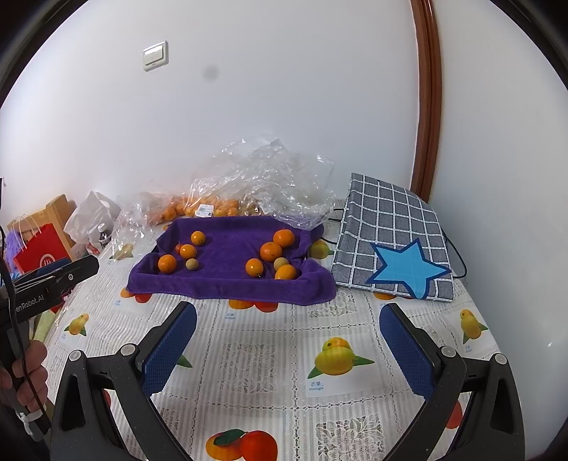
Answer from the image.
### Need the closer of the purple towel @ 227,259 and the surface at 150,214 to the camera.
purple towel @ 227,259

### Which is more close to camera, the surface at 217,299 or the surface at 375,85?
surface at 217,299

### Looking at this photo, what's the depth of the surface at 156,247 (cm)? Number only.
42.4

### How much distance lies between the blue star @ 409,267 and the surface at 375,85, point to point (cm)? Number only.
50.5

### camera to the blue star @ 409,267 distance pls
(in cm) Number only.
35.6

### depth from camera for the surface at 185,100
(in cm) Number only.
48.9

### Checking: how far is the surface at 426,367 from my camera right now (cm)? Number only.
5.8

